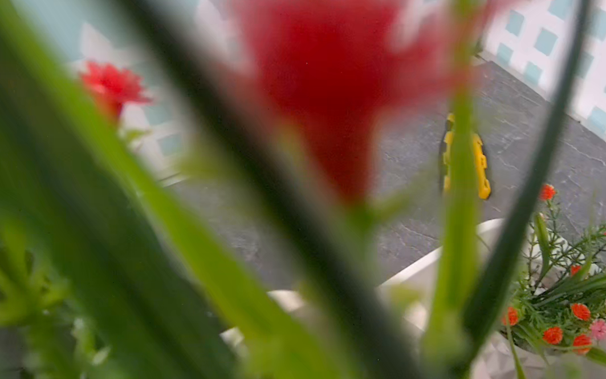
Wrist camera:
(1) Range to pixel <430, 49>? A rough figure will do.
Solution: 4 inches
(2) Please tell me the depth of pixel <405, 328> as seen from the camera. A rough figure will do.
Solution: 2 inches
(3) Where along the depth axis is pixel <227, 73>, counting from the camera? A rough figure will do.
Solution: 3 inches
(4) what is distance of pixel <387, 30> to the camera
A rough figure will do.
Solution: 3 inches
(5) which is nearer, pixel <257, 57> or pixel <538, 7>
Solution: pixel <257, 57>
(6) I'd like the distance from the camera to pixel <601, 80>. A rough figure will do.
Solution: 19 inches
(7) Find the distance between pixel <387, 30> and pixel <257, 57>. A rough figure will do.
Solution: 1 inch
